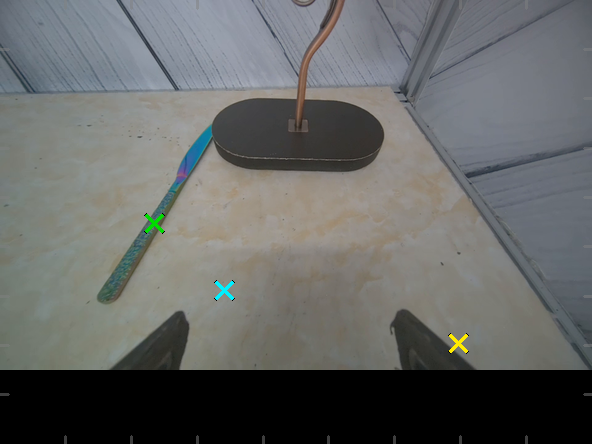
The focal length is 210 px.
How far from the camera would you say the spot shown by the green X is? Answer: 194 mm
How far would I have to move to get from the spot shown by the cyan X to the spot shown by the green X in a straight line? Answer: 93 mm
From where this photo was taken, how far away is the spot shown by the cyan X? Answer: 165 mm
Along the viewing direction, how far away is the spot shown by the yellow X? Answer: 150 mm
